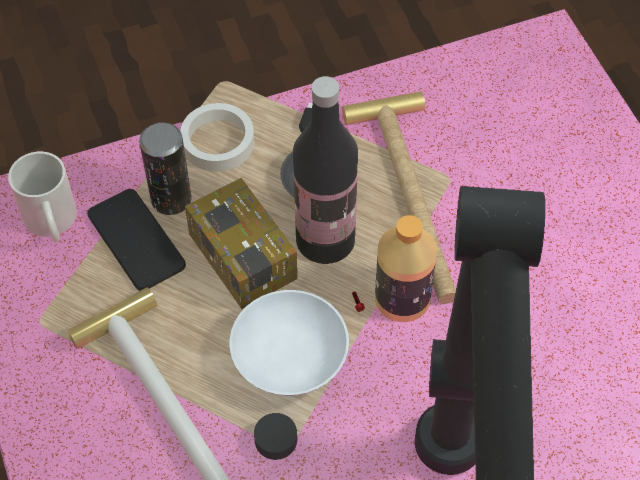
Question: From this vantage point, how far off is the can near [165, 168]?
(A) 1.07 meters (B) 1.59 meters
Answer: B

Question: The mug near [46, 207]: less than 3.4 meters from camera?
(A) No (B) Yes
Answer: B

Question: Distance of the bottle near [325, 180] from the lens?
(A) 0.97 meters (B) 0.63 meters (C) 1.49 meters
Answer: C

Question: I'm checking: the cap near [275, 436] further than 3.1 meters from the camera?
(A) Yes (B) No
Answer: B

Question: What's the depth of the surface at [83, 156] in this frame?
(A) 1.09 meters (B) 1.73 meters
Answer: B

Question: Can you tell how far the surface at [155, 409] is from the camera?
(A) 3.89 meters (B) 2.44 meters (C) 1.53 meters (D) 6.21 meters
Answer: C

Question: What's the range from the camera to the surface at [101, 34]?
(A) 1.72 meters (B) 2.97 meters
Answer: B

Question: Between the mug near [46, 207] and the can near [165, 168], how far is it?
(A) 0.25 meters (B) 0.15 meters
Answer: B

